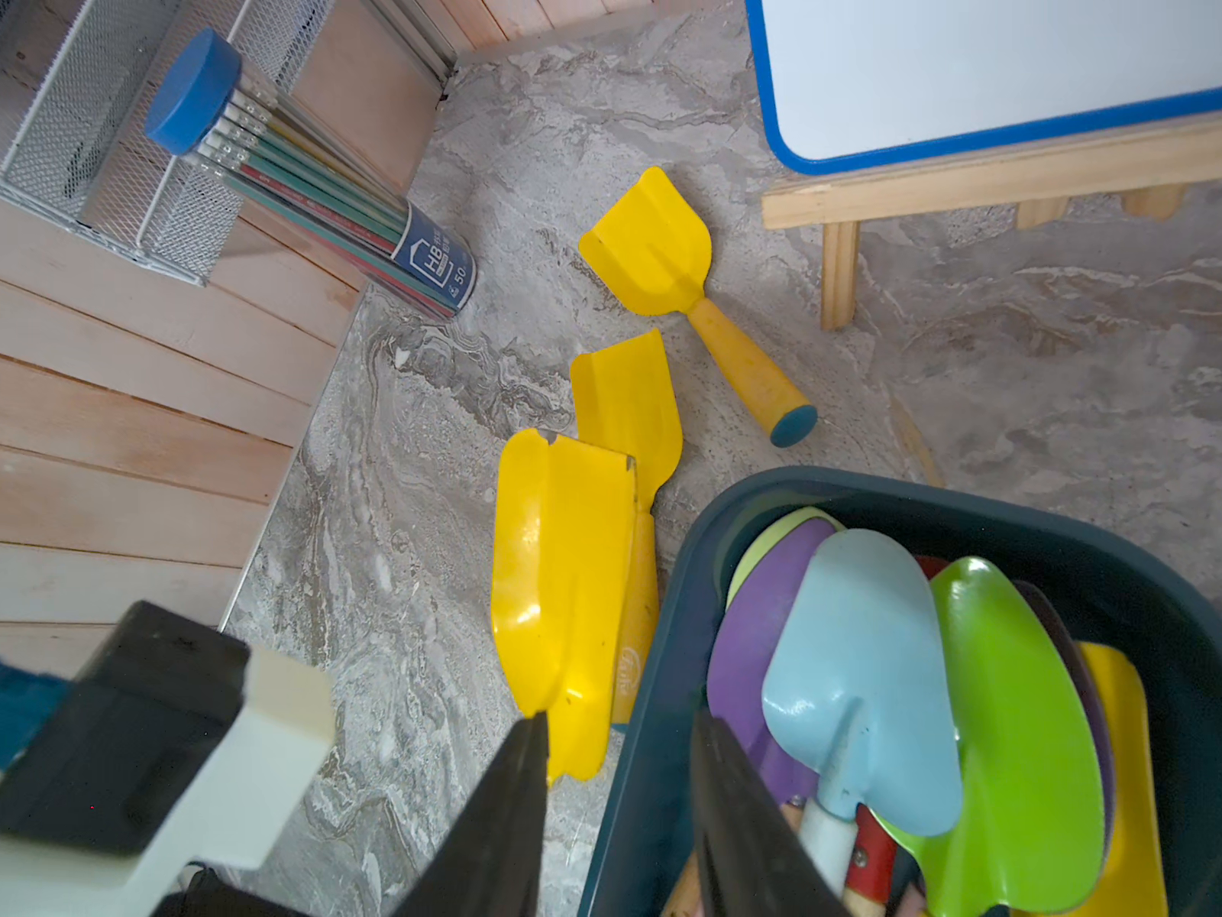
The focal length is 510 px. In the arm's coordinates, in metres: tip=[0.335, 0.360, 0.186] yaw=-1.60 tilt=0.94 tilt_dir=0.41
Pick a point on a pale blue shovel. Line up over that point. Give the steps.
Pale blue shovel: pixel (854, 698)
Where the gripper would land: (787, 702)
Error right in the picture ~ 0.024 m
Error up in the picture ~ 0.003 m
Picture right, in the arm's axes = (cos(yaw), sin(yaw)) = (cos(-1.60), sin(-1.60)) = (-0.029, -1.000)
Picture up, in the arm's axes = (-sin(yaw), cos(yaw)) = (1.000, -0.029)
Move = error right * picture right + error up * picture up = 0.024 * (-0.029, -1.000) + 0.003 * (1.000, -0.029) = (0.002, -0.024) m
Goal = tip + move = (0.335, 0.360) + (0.002, -0.024) = (0.337, 0.336) m
Length of the move = sqrt(0.002**2 + (-0.024)**2) = 0.024 m
Lined up before the move (within 0.02 m)? 0.024 >= 0.02, so no
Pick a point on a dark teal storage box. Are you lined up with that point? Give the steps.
Dark teal storage box: pixel (1123, 603)
Where the gripper would land: (787, 702)
Error right in the picture ~ 0.107 m
Error up in the picture ~ 0.032 m
Picture right, in the arm's axes = (cos(yaw), sin(yaw)) = (cos(-1.60), sin(-1.60)) = (-0.029, -1.000)
Picture up, in the arm's axes = (-sin(yaw), cos(yaw)) = (1.000, -0.029)
Move = error right * picture right + error up * picture up = 0.107 * (-0.029, -1.000) + 0.032 * (1.000, -0.029) = (0.029, -0.108) m
Goal = tip + move = (0.335, 0.360) + (0.029, -0.108) = (0.364, 0.252) m
Length of the move = sqrt(0.029**2 + (-0.108)**2) = 0.112 m
Lined up (within 0.02 m)? 0.112 >= 0.02, so no
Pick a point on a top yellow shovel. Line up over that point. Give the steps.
Top yellow shovel: pixel (650, 250)
Where the gripper would land: (787, 702)
Error right in the picture ~ -0.072 m
Error up in the picture ~ 0.252 m
Picture right, in the arm's axes = (cos(yaw), sin(yaw)) = (cos(-1.60), sin(-1.60)) = (-0.029, -1.000)
Picture up, in the arm's axes = (-sin(yaw), cos(yaw)) = (1.000, -0.029)
Move = error right * picture right + error up * picture up = -0.072 * (-0.029, -1.000) + 0.252 * (1.000, -0.029) = (0.254, 0.065) m
Goal = tip + move = (0.335, 0.360) + (0.254, 0.065) = (0.589, 0.425) m
Length of the move = sqrt(0.254**2 + 0.065**2) = 0.262 m
Lined up before the move (within 0.02 m)? 0.262 >= 0.02, so no
